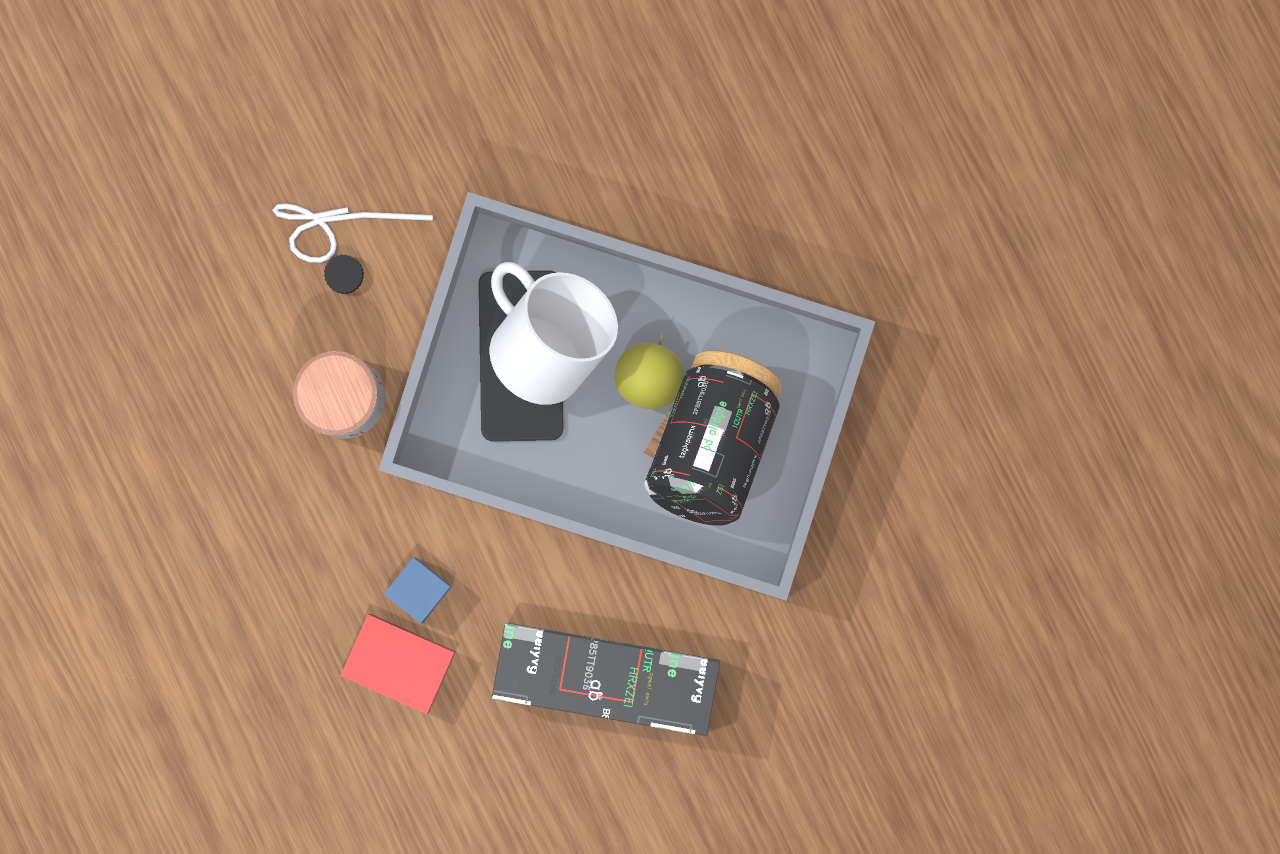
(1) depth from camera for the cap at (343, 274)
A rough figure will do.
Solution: 3.6 meters.
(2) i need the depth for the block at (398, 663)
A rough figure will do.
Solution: 3.5 meters.
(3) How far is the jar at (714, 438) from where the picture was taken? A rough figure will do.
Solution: 3.5 meters.
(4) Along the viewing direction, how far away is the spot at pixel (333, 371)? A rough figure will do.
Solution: 3.5 meters.
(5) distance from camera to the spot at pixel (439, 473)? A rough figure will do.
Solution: 3.6 meters.
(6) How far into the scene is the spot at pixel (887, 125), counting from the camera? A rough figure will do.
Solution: 3.6 meters.
